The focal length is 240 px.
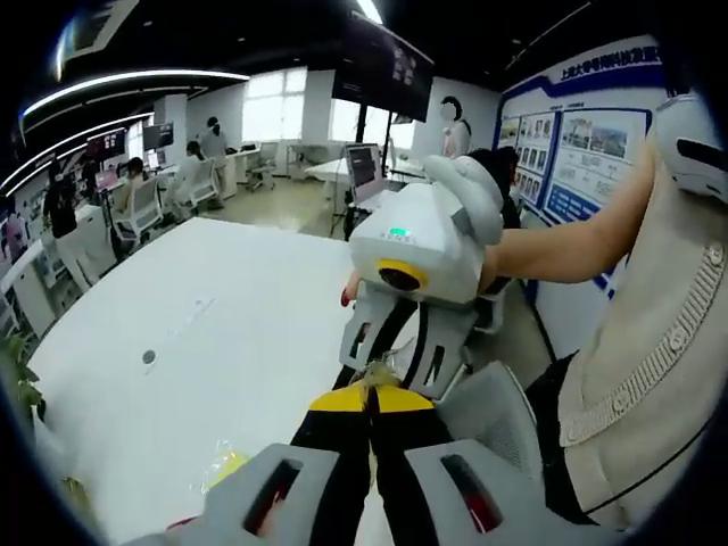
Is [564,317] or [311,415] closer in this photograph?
[311,415]

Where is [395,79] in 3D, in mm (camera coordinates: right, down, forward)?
(103, -747, 700)

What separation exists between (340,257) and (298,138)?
4760 mm

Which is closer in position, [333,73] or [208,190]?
[208,190]

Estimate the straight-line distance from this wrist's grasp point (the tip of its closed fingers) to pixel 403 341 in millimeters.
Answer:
405

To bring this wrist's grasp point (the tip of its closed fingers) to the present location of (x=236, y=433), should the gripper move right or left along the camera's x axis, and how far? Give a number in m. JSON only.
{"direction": "left", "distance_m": 0.215}

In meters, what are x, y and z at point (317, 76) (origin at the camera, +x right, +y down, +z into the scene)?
(-1.050, -4.071, 3.678)

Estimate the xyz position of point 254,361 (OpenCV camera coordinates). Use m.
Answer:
(-0.227, 0.174, 0.417)

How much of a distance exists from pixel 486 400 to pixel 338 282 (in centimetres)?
48.4

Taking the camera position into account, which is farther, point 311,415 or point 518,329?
point 518,329

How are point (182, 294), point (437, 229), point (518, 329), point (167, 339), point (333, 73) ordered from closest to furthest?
point (437, 229) < point (167, 339) < point (182, 294) < point (518, 329) < point (333, 73)

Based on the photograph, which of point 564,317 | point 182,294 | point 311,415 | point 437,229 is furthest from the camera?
point 564,317

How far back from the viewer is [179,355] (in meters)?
0.378

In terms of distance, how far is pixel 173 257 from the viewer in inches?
26.64

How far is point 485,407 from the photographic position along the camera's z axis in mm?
287

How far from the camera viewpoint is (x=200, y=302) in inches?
20.61

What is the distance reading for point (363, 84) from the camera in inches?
24.43

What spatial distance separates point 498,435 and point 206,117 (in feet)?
23.336

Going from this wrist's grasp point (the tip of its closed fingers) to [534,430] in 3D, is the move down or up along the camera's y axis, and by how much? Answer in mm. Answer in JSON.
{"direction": "down", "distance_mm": 150}

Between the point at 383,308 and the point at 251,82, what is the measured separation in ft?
20.491

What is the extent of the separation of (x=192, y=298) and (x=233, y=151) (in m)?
4.629

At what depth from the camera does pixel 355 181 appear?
0.887 meters

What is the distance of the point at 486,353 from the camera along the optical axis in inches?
58.66

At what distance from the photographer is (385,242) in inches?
4.33

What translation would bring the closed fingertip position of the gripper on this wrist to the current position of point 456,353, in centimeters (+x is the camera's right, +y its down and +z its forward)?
(5.8, 0.0, 1.5)

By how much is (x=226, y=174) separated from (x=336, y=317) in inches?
163.52

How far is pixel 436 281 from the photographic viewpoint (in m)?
0.115
